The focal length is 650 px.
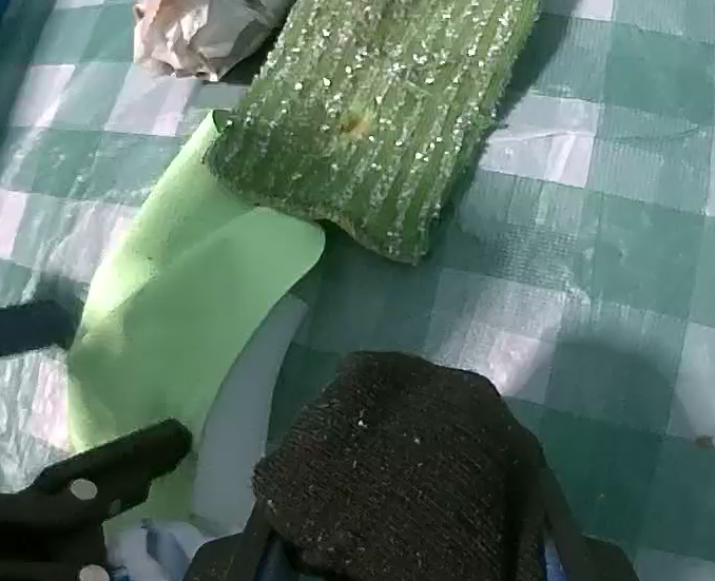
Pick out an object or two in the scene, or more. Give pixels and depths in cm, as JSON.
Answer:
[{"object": "black sock", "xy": [417, 528], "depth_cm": 9.1}]

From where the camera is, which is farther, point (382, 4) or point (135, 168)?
point (135, 168)

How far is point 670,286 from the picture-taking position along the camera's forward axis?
0.159 m

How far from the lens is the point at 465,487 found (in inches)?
3.71

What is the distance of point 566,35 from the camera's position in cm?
18.2

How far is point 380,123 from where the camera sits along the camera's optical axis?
182mm

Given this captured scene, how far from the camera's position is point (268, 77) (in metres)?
0.193

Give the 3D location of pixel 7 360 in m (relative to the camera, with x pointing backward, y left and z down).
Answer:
(-0.231, 0.139, 0.026)

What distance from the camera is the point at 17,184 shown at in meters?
0.248

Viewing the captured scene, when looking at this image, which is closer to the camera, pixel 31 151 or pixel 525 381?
pixel 525 381

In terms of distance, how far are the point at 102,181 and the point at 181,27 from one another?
0.074 meters

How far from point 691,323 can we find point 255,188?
0.131m

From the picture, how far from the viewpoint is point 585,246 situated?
16.8 centimetres

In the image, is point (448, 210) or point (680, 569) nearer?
point (680, 569)

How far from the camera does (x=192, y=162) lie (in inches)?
8.09

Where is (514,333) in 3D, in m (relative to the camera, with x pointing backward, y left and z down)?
(-0.171, -0.042, 0.011)

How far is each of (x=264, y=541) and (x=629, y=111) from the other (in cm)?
15.1

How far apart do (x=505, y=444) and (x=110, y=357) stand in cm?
14.4
